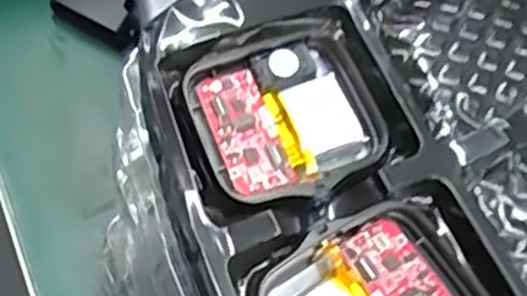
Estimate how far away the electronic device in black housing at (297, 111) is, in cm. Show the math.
Endpoints: (252, 31), (320, 195)
True size ≈ 4.2 cm
Size in the image = √((320 − 252)² + (195 − 31)²) = 178 px
Focal length ≈ 710 px
Distance from the camera = focal length × true size ÷ size in the image = 710 × 4.2 ÷ 178 = 16.8 cm
